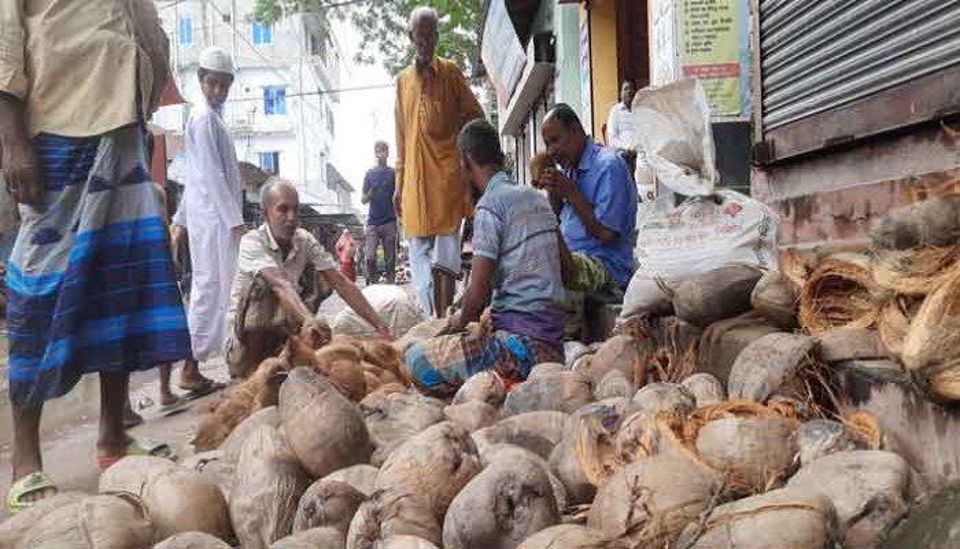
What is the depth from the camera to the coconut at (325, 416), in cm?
263.1
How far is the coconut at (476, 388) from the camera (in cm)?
363.7
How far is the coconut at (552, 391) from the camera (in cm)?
327.3
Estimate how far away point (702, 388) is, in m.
2.910
